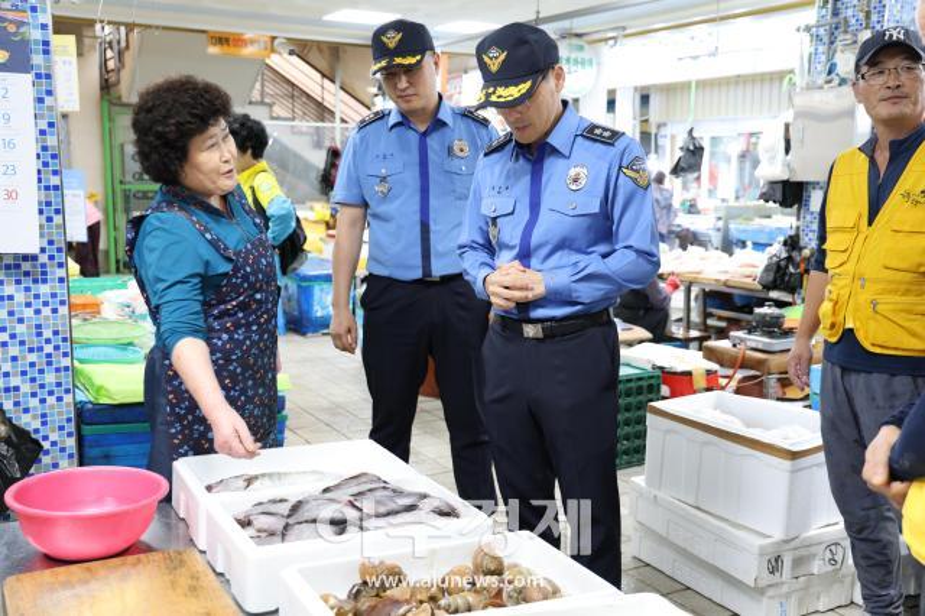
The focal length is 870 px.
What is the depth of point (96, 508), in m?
1.677
